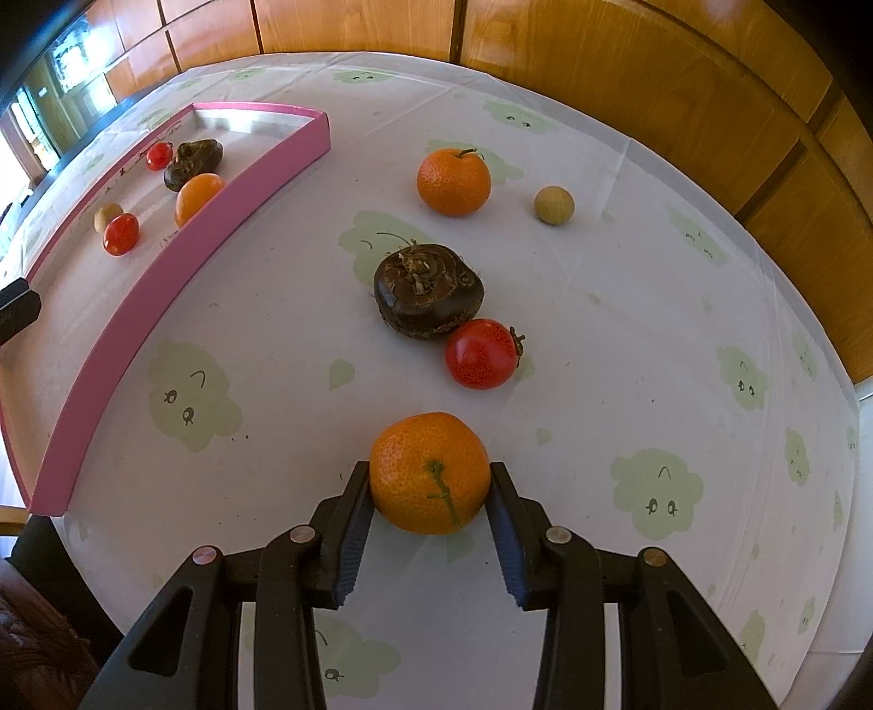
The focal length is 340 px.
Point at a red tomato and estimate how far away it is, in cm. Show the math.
Pixel: (480, 354)
Opposite edges: (444, 354), (520, 354)
Apparent size = 520 - 444 = 76 px
True size ≈ 3.0 cm
Distance from the camera = focal length * true size / apparent size = 340 * 3.0 / 76 = 13.4 cm
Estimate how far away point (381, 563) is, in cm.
11.3
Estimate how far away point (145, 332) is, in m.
0.127
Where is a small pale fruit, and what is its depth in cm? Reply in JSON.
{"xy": [554, 203], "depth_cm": 16.1}
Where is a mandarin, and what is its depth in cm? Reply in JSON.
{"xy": [430, 473], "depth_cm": 9.5}
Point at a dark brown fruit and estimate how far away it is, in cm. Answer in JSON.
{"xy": [429, 293], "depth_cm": 12.7}
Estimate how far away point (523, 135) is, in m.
0.205
